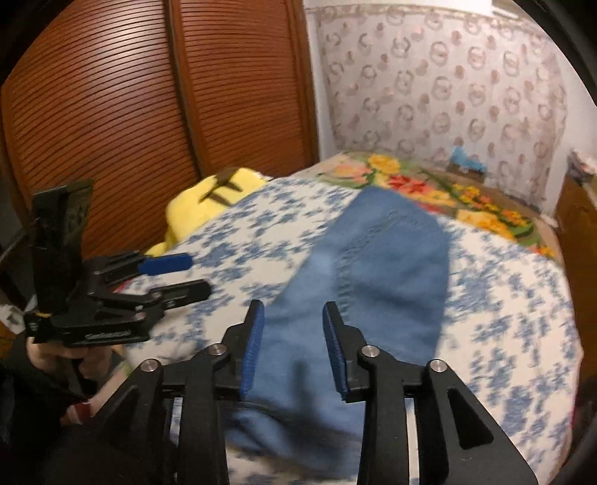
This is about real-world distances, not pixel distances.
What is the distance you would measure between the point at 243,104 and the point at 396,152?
1.522m

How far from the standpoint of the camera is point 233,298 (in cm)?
27.5

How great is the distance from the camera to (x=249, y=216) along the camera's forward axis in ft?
1.370

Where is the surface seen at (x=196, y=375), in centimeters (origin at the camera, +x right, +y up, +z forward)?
(-3.1, -4.2, 6.2)

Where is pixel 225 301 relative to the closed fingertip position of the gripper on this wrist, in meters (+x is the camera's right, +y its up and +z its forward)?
(-0.084, -0.031, 0.144)

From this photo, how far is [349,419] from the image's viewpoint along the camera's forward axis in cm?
13.1

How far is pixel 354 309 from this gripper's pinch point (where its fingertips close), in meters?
0.095

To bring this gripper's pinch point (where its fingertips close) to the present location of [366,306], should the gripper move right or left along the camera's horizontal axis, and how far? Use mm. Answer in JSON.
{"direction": "right", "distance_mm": 69}

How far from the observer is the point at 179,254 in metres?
0.213

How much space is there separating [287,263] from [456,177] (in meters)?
1.281

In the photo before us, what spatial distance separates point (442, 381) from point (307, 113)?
1.397 m

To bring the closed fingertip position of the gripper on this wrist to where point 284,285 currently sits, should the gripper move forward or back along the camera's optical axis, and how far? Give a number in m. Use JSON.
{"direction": "forward", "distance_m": 0.153}

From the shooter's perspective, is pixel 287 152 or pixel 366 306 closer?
pixel 366 306

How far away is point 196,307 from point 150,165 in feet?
2.248

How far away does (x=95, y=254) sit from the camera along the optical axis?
1.971ft

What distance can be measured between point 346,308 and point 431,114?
1.979 meters

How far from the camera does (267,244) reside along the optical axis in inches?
13.72

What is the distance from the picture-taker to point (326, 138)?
7.149 ft

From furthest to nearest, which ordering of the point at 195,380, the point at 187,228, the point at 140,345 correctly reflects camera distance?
the point at 187,228, the point at 140,345, the point at 195,380

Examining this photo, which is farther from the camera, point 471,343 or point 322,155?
point 322,155

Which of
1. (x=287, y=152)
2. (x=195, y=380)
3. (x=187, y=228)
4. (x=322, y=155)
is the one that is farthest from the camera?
(x=322, y=155)

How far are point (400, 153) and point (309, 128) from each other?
1033 mm

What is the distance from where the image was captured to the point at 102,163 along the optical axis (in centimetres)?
53.4

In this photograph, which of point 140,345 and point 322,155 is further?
point 322,155

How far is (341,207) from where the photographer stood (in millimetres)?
402

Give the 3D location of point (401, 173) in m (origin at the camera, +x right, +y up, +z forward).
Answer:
(0.603, 0.407, 1.126)

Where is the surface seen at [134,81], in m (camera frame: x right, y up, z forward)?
(-0.542, 0.571, 0.489)
